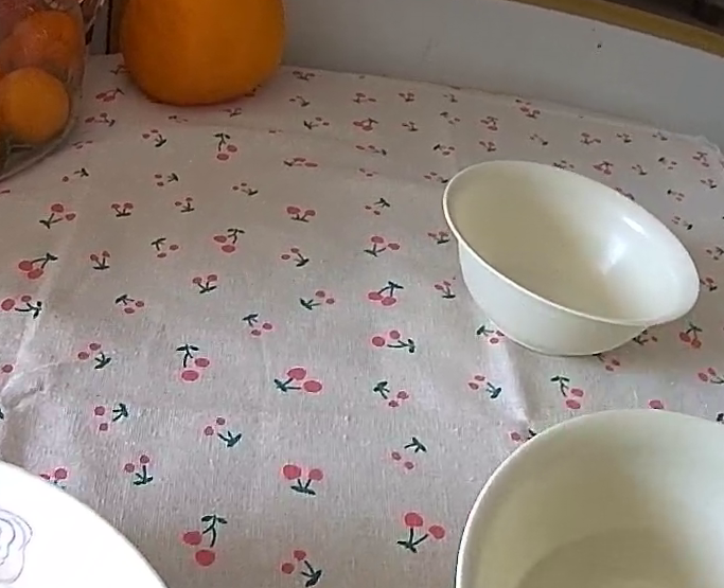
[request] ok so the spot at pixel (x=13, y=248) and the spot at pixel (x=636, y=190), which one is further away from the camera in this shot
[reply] The spot at pixel (x=636, y=190).
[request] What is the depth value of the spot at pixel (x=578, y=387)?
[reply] 0.321 m.
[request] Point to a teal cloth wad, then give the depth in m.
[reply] The camera can't see the teal cloth wad from here.
